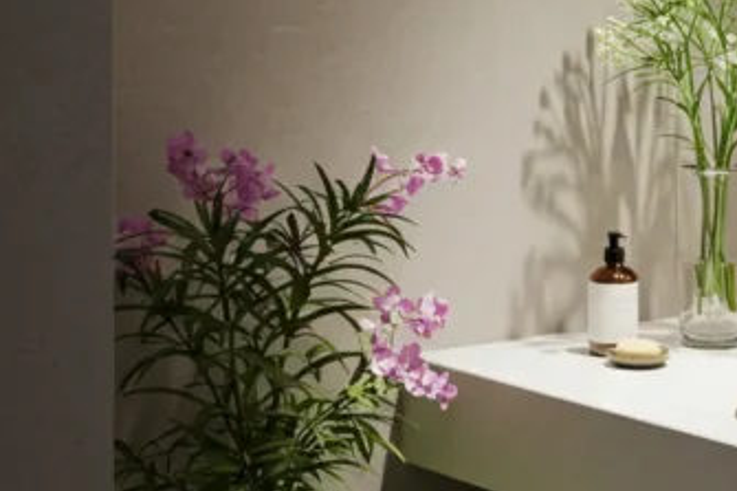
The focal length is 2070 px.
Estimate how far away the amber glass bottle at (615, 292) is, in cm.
291.8
